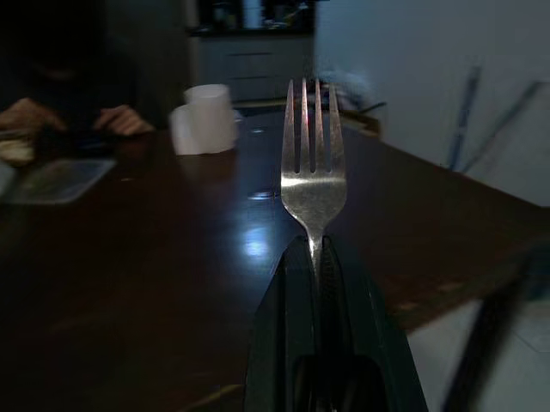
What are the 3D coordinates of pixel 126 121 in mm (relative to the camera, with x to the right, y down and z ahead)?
(-318, -173, 746)

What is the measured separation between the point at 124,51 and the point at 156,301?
0.761 m

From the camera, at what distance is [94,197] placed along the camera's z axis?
476mm

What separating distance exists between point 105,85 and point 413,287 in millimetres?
826

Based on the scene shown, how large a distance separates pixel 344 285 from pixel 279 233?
30.2cm

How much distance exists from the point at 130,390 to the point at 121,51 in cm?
83.1

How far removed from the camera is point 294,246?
0.097 metres

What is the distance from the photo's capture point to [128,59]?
2.802ft

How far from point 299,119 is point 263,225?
26.7cm

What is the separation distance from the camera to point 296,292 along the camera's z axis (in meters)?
0.080

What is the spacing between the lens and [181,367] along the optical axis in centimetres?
23.5

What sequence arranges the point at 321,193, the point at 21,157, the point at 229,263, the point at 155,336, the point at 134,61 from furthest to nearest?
the point at 134,61 > the point at 21,157 > the point at 229,263 > the point at 155,336 > the point at 321,193

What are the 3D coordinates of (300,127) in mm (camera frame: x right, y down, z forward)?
(10, -29, 136)

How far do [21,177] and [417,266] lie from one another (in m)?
0.580

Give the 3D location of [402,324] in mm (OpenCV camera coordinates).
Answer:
(106, 102, 288)

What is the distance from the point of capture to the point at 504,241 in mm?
361

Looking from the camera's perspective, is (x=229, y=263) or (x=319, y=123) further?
(x=229, y=263)

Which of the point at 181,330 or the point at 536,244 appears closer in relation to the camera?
the point at 181,330

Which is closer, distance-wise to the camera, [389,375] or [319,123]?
[389,375]

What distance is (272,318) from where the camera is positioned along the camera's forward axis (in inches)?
2.99

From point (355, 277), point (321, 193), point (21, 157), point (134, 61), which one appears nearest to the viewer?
point (355, 277)

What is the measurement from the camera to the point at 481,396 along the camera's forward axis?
19.70 inches

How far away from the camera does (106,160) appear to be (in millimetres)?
609
